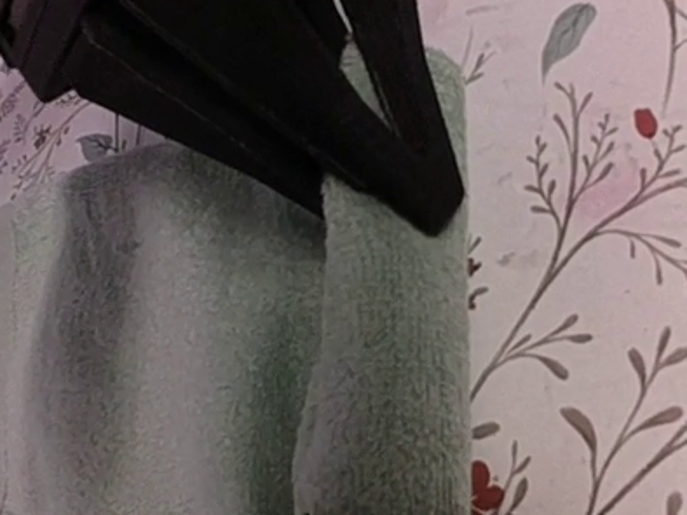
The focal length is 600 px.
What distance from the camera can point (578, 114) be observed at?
131 millimetres

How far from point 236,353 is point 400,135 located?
65 mm

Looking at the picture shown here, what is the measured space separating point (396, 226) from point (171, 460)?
8.6cm

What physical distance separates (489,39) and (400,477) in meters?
0.12

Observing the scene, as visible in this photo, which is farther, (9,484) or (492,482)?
(9,484)

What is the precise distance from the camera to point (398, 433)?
9.6 cm

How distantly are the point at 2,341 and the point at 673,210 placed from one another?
0.23 m

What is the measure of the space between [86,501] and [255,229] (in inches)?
3.85

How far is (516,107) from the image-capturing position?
0.462 feet

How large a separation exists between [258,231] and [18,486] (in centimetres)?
13.6

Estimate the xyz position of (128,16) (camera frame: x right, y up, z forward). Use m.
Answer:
(-0.041, 0.045, 0.101)

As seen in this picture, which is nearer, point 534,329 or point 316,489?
point 316,489

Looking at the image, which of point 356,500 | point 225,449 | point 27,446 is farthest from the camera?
point 27,446

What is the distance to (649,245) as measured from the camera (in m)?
0.11

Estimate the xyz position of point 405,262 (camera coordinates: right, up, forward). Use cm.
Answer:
(1.1, -0.1, 11.0)

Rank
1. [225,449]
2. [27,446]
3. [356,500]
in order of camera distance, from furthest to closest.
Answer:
[27,446]
[225,449]
[356,500]

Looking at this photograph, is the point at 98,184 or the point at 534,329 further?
the point at 98,184

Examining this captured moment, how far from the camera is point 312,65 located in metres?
0.10

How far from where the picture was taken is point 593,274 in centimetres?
11.7

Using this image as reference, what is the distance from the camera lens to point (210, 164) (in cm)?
16.6

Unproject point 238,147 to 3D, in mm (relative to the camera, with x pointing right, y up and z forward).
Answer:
(-21, 21, 114)

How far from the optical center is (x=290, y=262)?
14.2cm

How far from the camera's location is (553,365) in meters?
0.12
